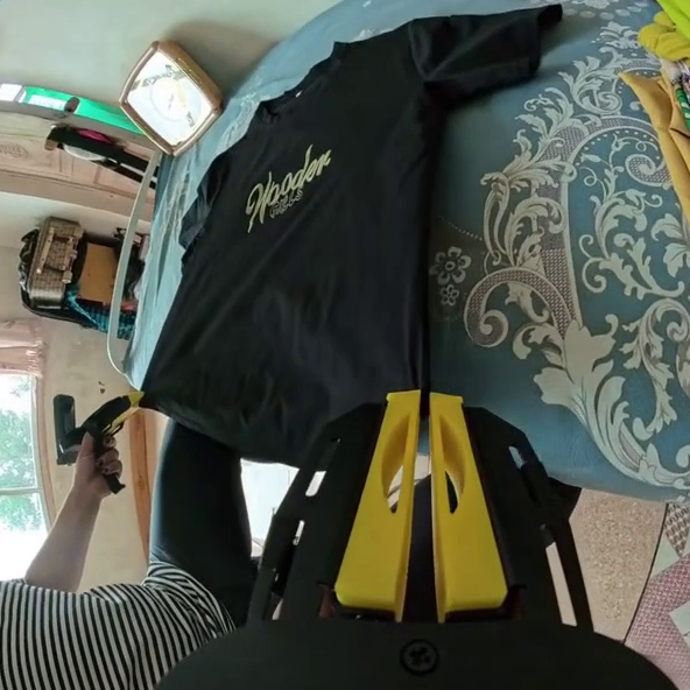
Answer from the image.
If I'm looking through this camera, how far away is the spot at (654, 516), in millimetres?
Maybe 455 mm.
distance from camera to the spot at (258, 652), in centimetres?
3.9 cm or so.
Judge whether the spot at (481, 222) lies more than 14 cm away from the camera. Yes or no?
yes
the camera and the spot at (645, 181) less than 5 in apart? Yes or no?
no
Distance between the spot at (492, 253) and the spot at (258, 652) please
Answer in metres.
approx 0.312 m
